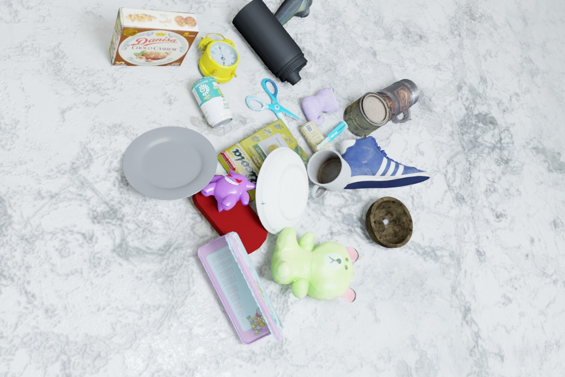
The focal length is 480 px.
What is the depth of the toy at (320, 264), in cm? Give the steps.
Edges: (271, 258), (357, 258)
Actual size ≈ 17.9 cm
Size in the image = 357 - 271 = 86 px
Distance from the camera = focal length × actual size / size in the image = 480 × 17.9 / 86 = 99.9 cm
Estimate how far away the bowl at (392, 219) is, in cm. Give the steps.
Edges: (389, 196), (389, 248)
Actual size ≈ 12.1 cm
Size in the image = 248 - 196 = 52 px
Distance from the camera = focal length × actual size / size in the image = 480 × 12.1 / 52 = 111.7 cm
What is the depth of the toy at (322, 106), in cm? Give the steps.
Edges: (304, 115), (336, 99)
Actual size ≈ 8.6 cm
Size in the image = √((336 - 304)² + (115 - 99)²) = 36 px
Distance from the camera = focal length × actual size / size in the image = 480 × 8.6 / 36 = 114.7 cm
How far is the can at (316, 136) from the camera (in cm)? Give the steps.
Edges: (306, 122), (323, 149)
Actual size ≈ 7.4 cm
Size in the image = √((323 - 306)² + (149 - 122)²) = 32 px
Distance from the camera = focal length × actual size / size in the image = 480 × 7.4 / 32 = 111.0 cm
